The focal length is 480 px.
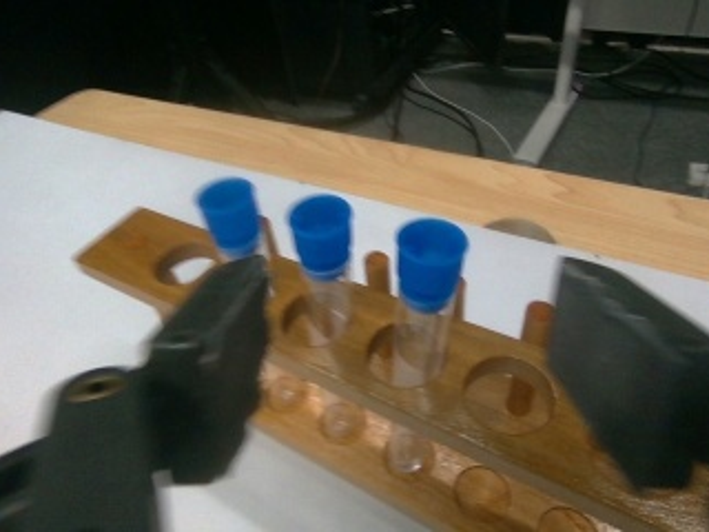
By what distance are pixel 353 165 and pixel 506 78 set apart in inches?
62.32

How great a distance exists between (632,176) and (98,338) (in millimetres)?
1359

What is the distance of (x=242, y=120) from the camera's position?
0.477 m

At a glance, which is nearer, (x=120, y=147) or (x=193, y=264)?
(x=193, y=264)

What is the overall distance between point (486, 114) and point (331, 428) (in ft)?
5.186

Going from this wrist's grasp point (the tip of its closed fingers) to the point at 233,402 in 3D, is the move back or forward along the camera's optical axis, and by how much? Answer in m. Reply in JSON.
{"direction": "back", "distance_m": 0.036}

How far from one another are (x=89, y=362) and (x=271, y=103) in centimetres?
143.3

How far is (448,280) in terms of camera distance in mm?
108

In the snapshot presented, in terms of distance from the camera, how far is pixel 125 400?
2.47 inches

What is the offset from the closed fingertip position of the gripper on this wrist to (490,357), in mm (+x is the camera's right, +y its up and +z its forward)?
(27, -19, 19)

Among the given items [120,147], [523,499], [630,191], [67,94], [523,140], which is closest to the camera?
[523,499]

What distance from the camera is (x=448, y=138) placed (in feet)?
5.010

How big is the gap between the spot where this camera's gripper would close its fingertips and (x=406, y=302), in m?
0.006

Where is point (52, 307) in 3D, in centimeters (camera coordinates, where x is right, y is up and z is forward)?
(-18.5, -2.5, 29.6)

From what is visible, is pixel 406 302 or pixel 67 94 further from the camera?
pixel 67 94

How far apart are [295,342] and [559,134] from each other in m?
1.508

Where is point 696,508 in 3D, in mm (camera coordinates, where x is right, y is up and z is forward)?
(62, -44, 85)

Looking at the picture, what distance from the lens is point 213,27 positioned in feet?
4.771

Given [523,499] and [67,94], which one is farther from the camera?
[67,94]

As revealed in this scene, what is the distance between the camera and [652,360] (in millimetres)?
65

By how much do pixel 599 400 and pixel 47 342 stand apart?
11.52 inches

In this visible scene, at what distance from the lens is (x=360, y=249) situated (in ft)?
0.968

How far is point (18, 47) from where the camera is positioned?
108.5cm

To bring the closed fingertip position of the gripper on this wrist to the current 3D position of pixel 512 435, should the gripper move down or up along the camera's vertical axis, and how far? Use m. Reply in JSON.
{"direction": "down", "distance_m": 0.035}

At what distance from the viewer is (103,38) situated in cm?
129.8

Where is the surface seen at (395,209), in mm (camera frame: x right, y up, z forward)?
(27, 37, 317)

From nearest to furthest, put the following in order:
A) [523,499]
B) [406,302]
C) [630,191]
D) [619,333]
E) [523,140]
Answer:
1. [619,333]
2. [406,302]
3. [523,499]
4. [630,191]
5. [523,140]
